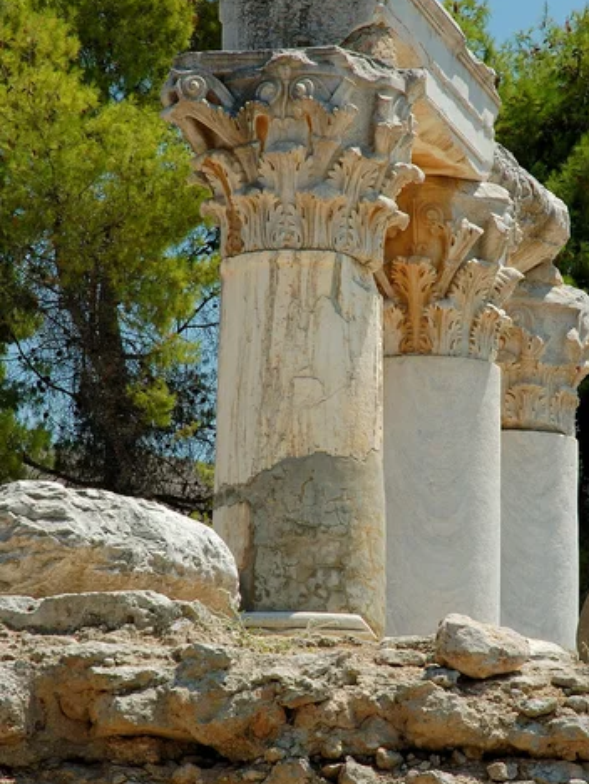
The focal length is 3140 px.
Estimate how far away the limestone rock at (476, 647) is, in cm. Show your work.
Endpoints: (436, 633), (528, 660)
Physical span ≈ 31.9 cm
Span in the image = √((528 - 436)² + (660 - 633)²) = 96 px
Depth = focal length · physical span / span in the image = 3140 · 31.9 / 96 = 1043.4 cm
